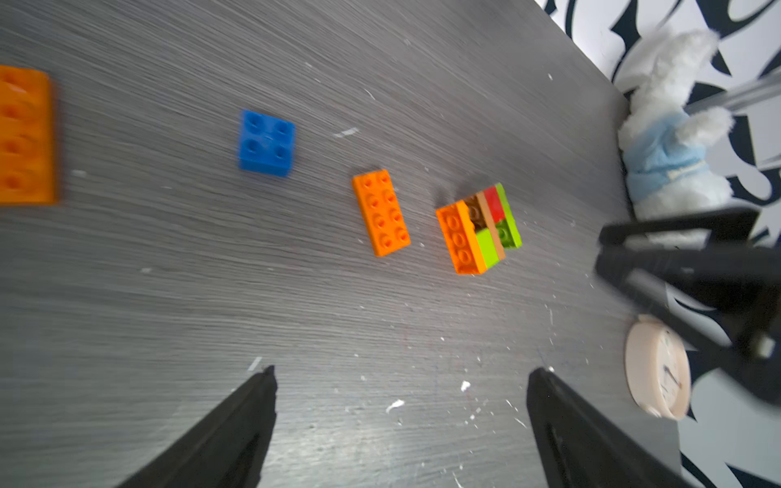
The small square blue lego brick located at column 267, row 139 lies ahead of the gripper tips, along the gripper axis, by 4.9 in.
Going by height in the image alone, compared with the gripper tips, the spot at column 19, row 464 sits lower.
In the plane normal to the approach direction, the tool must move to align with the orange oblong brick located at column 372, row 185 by 0.8 in to the left and 0.8 in up.
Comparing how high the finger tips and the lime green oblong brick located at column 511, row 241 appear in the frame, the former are lower.
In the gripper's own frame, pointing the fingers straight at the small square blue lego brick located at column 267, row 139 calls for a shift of 3.4 in to the left and 2.3 in up.
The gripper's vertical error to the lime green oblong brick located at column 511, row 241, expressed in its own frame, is 1.5 in down.
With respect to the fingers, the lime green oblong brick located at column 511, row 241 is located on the right.
